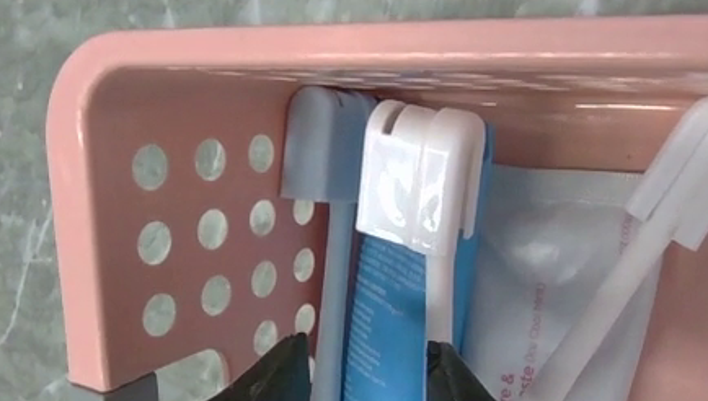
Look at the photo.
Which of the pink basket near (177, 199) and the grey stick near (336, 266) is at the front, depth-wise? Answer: The pink basket.
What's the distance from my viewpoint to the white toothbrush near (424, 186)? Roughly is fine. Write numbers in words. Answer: Fourteen centimetres.
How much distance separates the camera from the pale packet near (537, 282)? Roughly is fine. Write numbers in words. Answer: Sixteen centimetres.
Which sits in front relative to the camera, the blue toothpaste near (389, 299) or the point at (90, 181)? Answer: The point at (90, 181).
